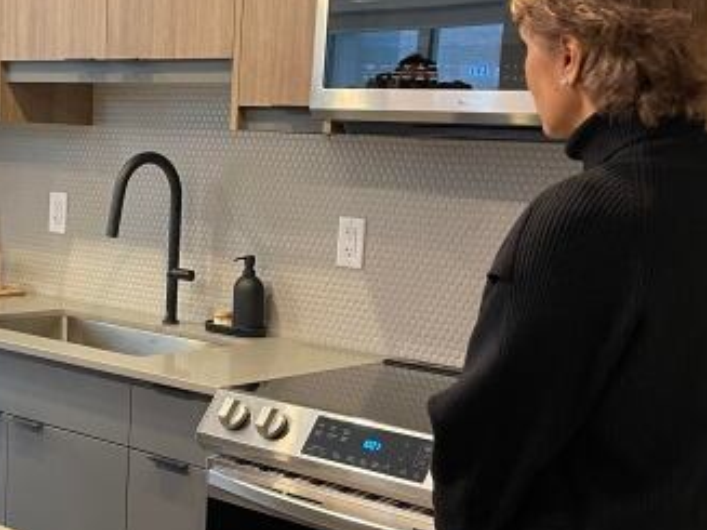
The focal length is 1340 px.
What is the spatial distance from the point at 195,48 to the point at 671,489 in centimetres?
177

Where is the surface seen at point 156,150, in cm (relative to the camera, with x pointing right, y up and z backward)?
(-52, 30, -350)

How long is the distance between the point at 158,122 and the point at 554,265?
2.19 metres

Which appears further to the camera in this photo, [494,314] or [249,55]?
[249,55]

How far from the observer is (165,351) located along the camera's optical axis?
3281 mm

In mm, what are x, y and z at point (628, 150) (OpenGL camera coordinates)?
(293, 123, -1513)

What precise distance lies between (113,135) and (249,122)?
30.7 inches

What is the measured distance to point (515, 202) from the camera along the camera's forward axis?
9.37ft

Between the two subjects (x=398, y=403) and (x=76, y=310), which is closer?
(x=398, y=403)

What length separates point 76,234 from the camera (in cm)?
373

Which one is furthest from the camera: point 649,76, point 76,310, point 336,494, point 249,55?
point 76,310

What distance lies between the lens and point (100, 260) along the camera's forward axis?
3.66 metres

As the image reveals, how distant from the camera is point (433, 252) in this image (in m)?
2.99

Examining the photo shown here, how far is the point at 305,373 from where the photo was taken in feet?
9.06

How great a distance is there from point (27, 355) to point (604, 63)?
1.76 meters

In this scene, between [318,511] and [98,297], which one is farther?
[98,297]

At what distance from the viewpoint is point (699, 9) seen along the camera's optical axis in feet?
5.10

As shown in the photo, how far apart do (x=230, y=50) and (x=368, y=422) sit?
3.27ft

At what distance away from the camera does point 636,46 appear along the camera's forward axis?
4.96 ft

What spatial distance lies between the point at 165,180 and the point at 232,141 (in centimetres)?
26

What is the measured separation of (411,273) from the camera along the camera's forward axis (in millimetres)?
3022

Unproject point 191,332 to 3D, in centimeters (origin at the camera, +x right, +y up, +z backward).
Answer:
(-40, -16, -328)

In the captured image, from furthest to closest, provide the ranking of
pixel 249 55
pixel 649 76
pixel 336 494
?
1. pixel 249 55
2. pixel 336 494
3. pixel 649 76
